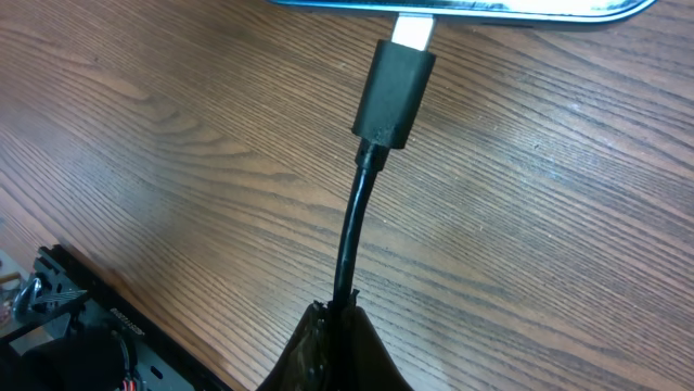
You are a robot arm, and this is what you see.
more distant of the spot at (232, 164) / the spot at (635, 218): the spot at (232, 164)
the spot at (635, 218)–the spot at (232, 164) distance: 30.3 centimeters
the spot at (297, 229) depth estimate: 29.6 centimeters
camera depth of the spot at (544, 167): 23.3 centimeters
